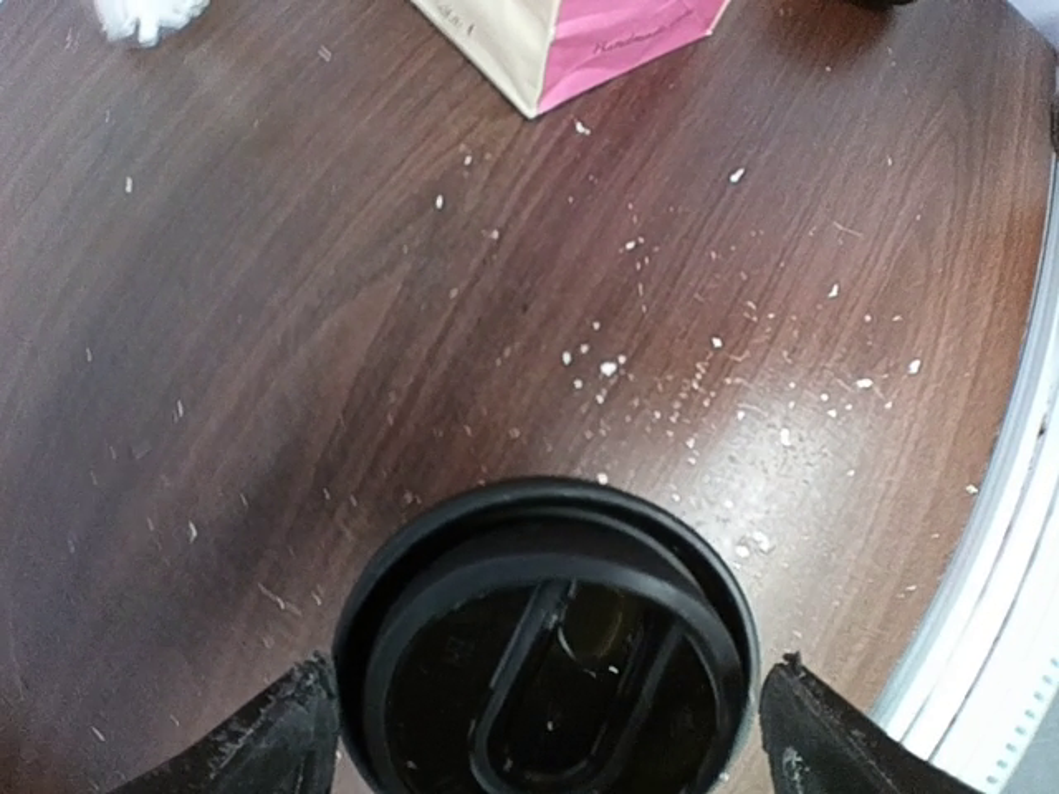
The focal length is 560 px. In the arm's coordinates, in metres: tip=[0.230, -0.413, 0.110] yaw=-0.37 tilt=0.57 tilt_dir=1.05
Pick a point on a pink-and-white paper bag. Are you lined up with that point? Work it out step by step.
Pink-and-white paper bag: at (546, 50)
Going straight down, the gripper lands at: (549, 694)
Error right in the picture ≈ 0.003 m
Error up in the picture ≈ 0.185 m
Picture right, in the arm's axes = (cos(yaw), sin(yaw)) = (cos(-0.37), sin(-0.37)) = (0.932, -0.362)
Picture up, in the arm's axes = (-sin(yaw), cos(yaw)) = (0.362, 0.932)
Move = error right * picture right + error up * picture up = 0.003 * (0.932, -0.362) + 0.185 * (0.362, 0.932) = (0.070, 0.171) m
New position = tip + move = (0.230, -0.413) + (0.070, 0.171) = (0.300, -0.242) m
Length of the move = sqrt(0.070^2 + 0.171^2) = 0.185 m
Lined up (within 0.02 m)? 0.185 >= 0.02, so no
